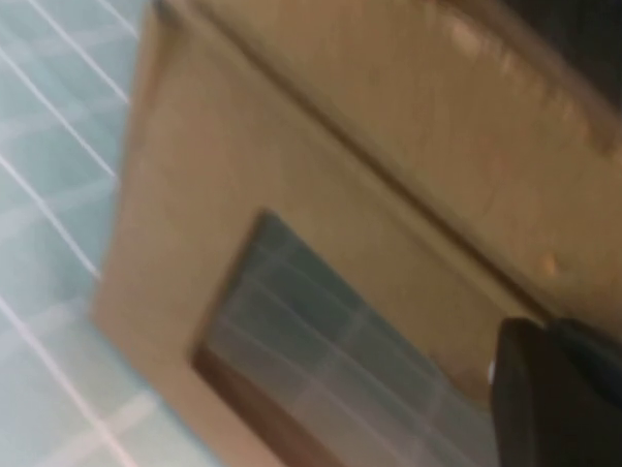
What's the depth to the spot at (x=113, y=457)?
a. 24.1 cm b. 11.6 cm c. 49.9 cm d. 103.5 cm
a
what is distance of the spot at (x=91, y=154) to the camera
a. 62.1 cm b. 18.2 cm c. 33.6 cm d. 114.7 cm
c
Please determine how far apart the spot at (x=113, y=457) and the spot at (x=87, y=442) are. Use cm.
1.2 cm
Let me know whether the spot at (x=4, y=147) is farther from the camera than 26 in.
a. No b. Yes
a
